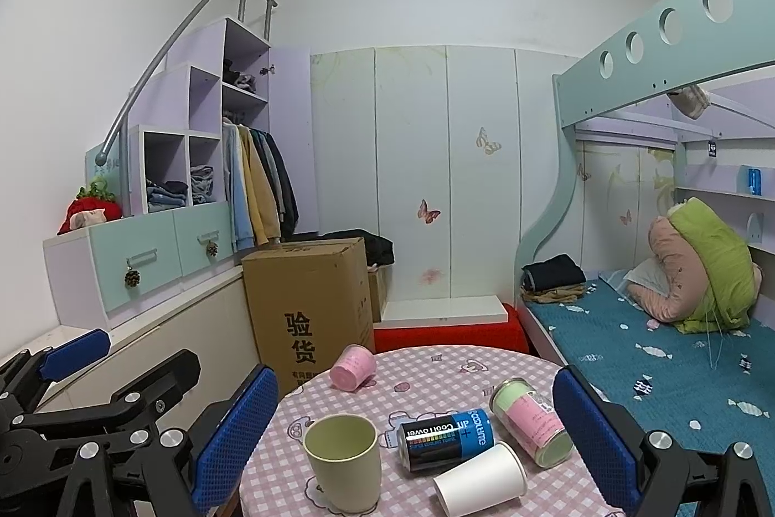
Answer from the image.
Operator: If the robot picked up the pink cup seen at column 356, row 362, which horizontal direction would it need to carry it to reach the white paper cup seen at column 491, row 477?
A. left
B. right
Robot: B.
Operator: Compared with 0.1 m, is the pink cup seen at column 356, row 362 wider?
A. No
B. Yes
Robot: A.
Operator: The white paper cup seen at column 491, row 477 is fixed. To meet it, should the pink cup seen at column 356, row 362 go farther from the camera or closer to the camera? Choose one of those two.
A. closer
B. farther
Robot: A.
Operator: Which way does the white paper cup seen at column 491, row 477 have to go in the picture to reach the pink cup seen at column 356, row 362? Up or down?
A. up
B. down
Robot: A.
